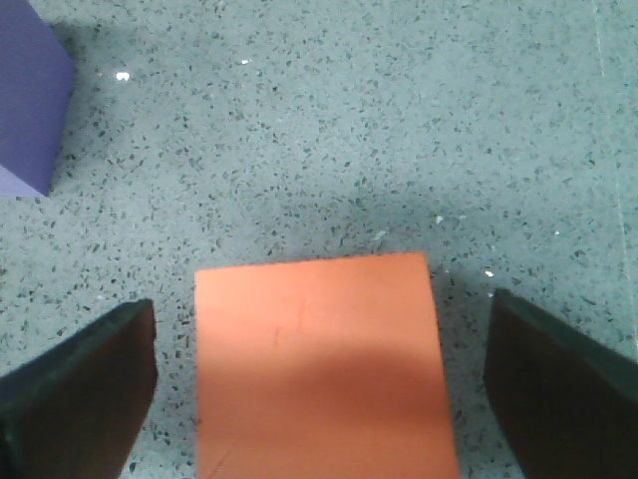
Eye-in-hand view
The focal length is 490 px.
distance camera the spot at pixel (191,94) Approximately 20.6 cm.
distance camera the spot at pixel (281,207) Approximately 19.2 cm.
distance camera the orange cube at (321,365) Approximately 11.6 cm.
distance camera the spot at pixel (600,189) Approximately 19.7 cm.
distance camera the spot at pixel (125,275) Approximately 18.2 cm.
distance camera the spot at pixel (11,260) Approximately 18.2 cm.
